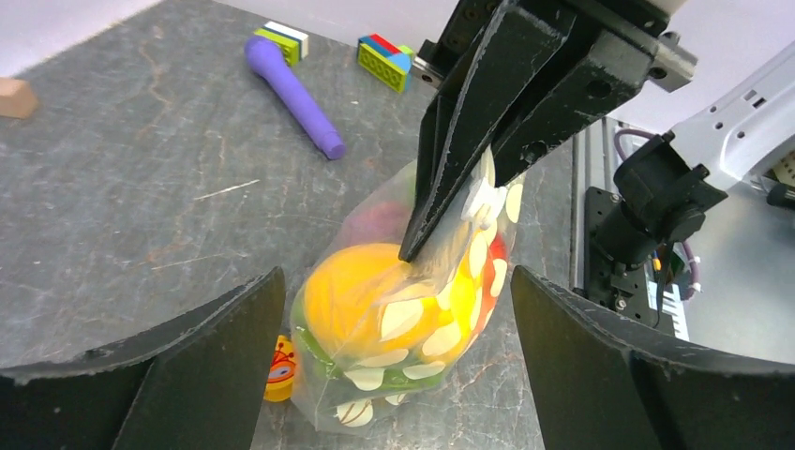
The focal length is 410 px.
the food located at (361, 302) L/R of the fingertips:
left
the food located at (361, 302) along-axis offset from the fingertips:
0.02 m
